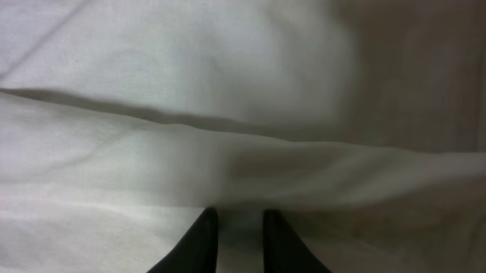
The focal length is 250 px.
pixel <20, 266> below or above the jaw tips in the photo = below
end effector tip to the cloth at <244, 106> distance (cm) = 4.7
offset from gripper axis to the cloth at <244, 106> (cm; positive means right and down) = (0.1, -4.0)
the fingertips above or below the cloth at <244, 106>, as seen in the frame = below
